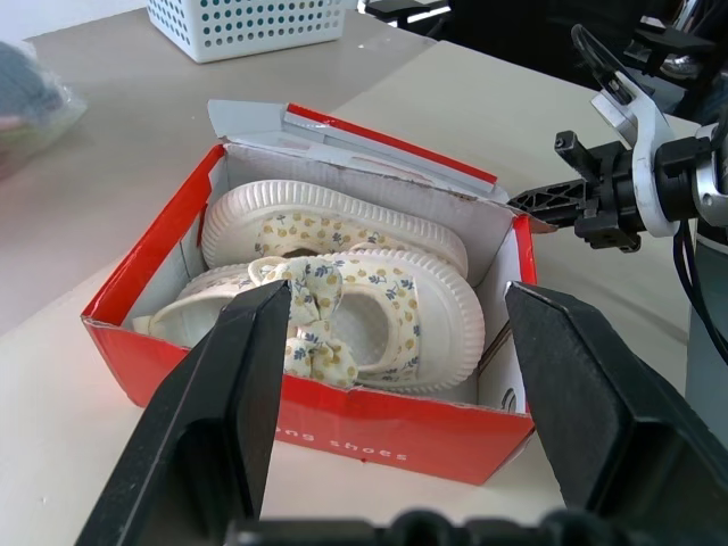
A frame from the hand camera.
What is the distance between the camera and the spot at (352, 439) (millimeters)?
The camera is 198 millimeters from the spot at (352, 439).

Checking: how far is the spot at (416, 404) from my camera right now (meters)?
Depth: 0.167 meters.

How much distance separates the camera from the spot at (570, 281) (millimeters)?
Around 326 millimeters.

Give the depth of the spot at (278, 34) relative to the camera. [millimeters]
Close to 517 millimeters.

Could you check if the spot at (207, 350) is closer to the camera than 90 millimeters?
yes

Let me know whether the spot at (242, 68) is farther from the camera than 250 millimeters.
yes

